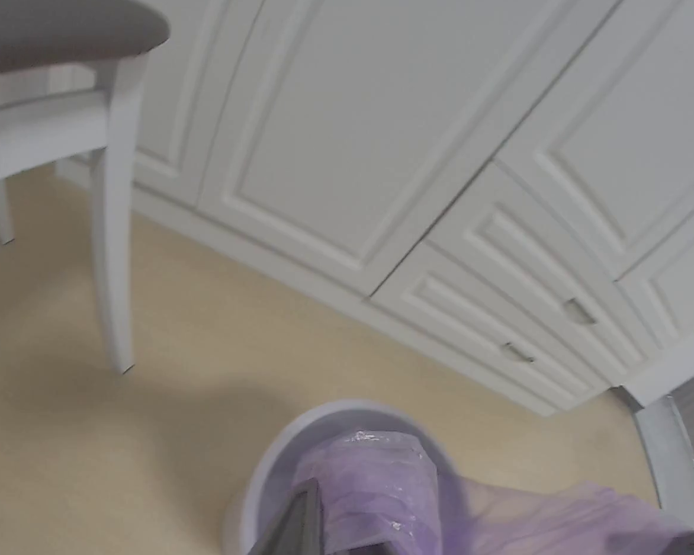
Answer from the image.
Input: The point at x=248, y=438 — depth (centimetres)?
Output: 40.6 centimetres
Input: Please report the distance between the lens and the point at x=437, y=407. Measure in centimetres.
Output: 66.2 centimetres
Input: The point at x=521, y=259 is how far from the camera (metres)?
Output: 0.550 metres
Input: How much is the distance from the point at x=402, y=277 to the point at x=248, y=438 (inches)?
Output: 16.3 inches
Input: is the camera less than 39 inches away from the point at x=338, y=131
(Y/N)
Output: Y
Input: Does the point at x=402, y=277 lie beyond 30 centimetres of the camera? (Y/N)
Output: Y
